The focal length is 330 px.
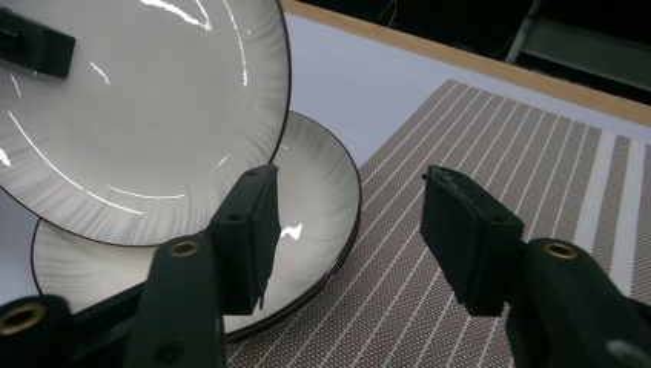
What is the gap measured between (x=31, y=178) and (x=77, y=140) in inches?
1.22

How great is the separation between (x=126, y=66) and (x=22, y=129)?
0.066 metres

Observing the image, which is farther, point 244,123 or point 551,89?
point 551,89

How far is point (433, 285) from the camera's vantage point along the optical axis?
0.198 m

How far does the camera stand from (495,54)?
1.536m

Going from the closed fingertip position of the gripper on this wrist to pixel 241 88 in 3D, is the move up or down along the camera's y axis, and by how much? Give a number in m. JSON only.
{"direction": "up", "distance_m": 0.059}

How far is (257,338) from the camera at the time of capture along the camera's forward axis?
0.573 feet

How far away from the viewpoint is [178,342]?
0.158ft

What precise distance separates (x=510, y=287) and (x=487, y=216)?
0.054ft

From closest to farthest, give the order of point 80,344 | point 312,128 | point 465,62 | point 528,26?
1. point 80,344
2. point 312,128
3. point 465,62
4. point 528,26

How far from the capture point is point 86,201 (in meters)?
0.190

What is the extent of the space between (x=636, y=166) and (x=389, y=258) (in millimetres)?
235

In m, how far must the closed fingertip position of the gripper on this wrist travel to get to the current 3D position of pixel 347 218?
0.077

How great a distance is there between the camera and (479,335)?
178 mm

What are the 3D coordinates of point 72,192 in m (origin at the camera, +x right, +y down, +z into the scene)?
(-0.144, 0.005, 0.189)

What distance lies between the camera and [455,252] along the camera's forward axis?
0.081 meters

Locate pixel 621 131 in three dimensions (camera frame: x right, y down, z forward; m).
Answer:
(0.277, -0.049, 0.309)

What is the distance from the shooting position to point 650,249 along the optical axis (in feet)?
0.716

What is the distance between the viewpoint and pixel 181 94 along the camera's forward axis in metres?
0.187

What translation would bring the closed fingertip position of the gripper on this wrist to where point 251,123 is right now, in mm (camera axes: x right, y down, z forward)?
(-50, -40, 73)

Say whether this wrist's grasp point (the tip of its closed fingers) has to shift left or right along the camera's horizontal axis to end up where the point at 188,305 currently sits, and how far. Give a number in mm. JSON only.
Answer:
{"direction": "left", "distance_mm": 31}

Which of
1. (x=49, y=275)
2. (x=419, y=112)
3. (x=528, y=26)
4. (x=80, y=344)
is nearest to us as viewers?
(x=80, y=344)

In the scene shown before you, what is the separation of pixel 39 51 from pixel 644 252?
0.373 metres

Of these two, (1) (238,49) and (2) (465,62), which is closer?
(1) (238,49)

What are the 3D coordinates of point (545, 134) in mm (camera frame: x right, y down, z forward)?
(202, -45, 302)

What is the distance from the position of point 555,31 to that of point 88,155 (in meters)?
1.686
